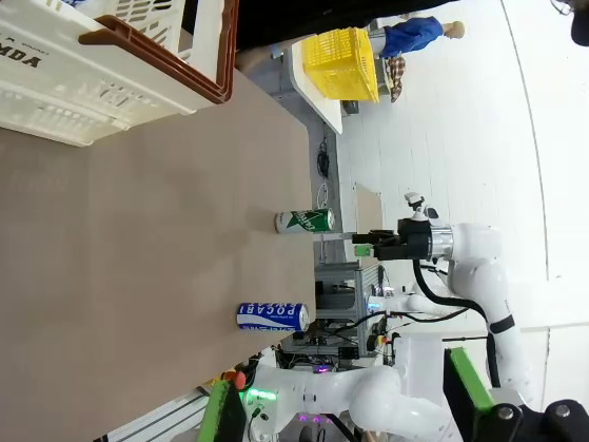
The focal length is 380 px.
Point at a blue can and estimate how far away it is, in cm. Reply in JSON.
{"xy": [272, 315], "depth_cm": 68.5}
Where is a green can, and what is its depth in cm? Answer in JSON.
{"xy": [303, 219], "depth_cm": 86.7}
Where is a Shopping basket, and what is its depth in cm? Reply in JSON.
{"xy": [40, 83], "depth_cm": 21.7}
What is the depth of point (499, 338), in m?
0.80
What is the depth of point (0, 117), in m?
0.25
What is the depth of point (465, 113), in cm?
418.6
